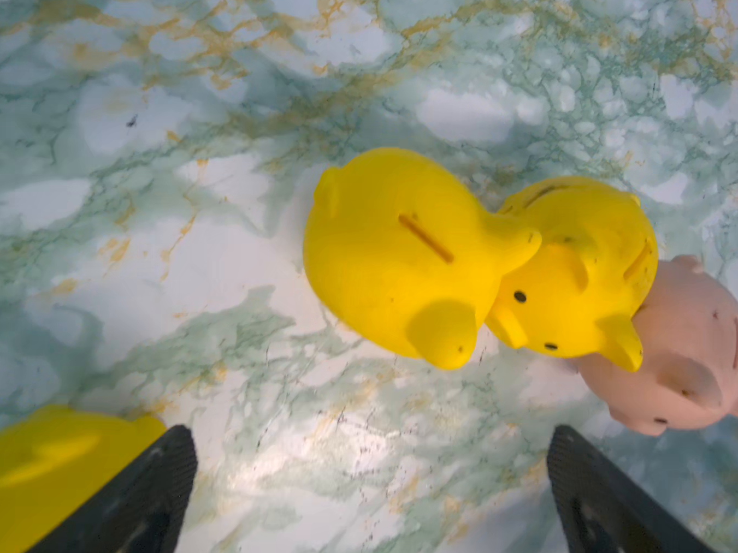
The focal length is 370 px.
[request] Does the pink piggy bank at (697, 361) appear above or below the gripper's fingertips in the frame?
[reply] above
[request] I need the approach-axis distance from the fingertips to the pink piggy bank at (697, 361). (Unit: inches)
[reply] 4.4 inches
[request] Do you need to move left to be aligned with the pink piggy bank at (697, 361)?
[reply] no
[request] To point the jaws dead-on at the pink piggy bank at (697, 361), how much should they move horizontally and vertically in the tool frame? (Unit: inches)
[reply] 8.3 inches right / 3.2 inches down
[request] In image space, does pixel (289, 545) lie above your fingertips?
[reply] no
